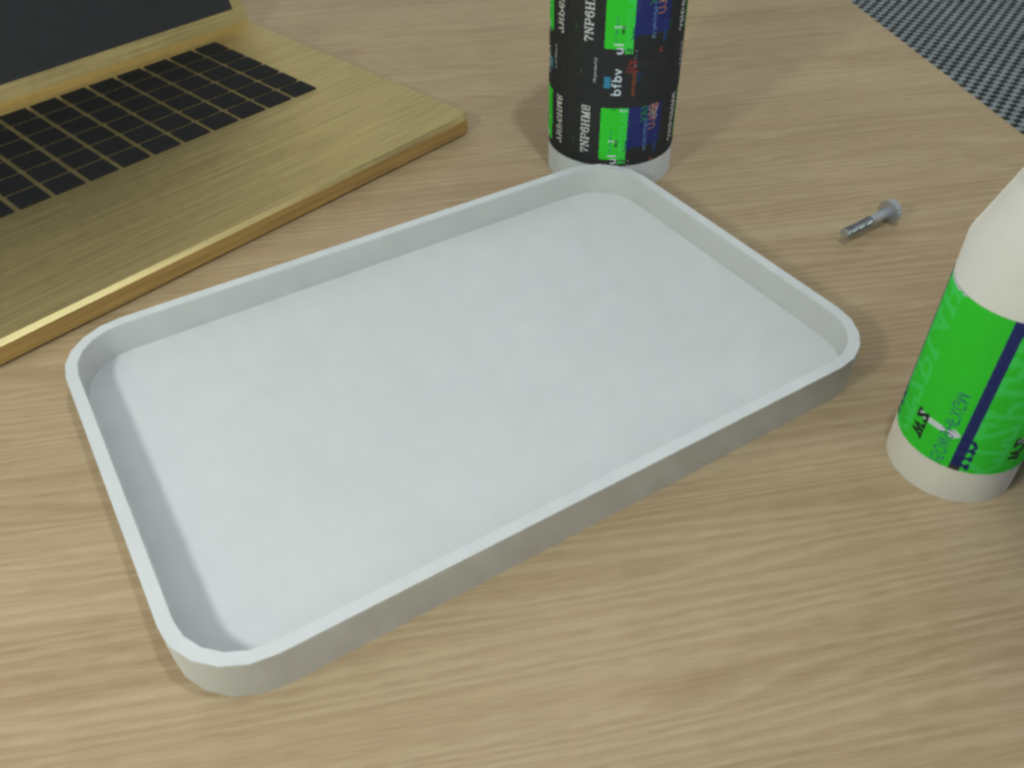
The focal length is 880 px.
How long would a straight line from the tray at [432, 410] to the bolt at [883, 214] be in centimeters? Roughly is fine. 25 cm
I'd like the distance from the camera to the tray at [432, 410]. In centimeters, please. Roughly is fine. 35 cm
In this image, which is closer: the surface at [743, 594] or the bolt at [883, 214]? the surface at [743, 594]
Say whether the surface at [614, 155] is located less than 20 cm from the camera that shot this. nope
